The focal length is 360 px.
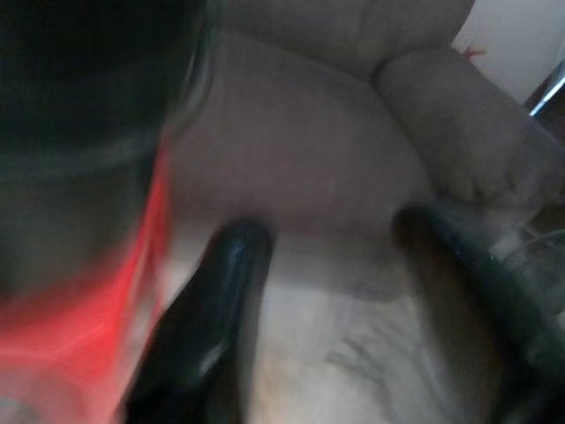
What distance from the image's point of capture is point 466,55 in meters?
0.890

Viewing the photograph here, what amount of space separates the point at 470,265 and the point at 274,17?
886 millimetres

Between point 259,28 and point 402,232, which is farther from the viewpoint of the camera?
point 259,28

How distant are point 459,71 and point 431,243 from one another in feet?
3.103

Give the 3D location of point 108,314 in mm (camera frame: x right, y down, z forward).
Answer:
(-164, 102, 326)

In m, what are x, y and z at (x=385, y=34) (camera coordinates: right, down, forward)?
(0.253, -0.429, 0.896)

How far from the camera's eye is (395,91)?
90.5 cm

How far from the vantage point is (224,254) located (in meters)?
0.072

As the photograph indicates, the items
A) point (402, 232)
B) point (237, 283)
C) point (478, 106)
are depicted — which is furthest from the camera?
point (478, 106)

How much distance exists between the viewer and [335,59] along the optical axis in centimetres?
89.1

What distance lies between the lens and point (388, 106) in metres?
0.899

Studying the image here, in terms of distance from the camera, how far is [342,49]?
2.899 ft

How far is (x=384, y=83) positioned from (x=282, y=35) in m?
0.294

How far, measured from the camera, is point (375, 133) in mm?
833

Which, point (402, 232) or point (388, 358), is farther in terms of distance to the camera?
point (388, 358)

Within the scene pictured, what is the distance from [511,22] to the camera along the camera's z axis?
88.6 centimetres

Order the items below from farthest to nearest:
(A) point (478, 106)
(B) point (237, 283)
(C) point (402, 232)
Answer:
1. (A) point (478, 106)
2. (C) point (402, 232)
3. (B) point (237, 283)

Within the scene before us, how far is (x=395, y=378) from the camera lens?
856mm

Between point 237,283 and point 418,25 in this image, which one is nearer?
point 237,283

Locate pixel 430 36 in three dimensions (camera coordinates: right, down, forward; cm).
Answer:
(37.8, -43.7, 92.2)

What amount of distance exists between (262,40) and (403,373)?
2.859ft
